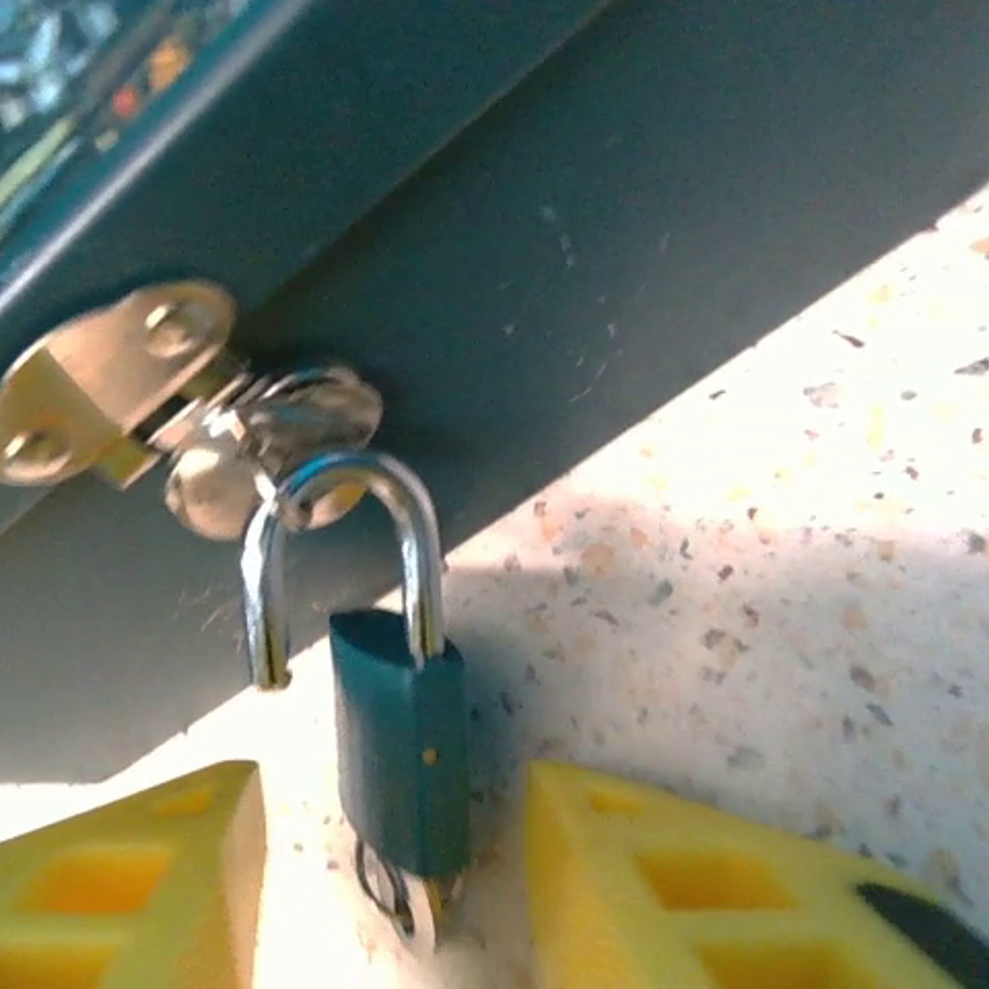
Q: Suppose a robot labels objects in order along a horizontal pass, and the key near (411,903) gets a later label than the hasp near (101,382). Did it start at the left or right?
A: left
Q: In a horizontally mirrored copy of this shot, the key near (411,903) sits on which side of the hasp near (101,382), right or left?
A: left
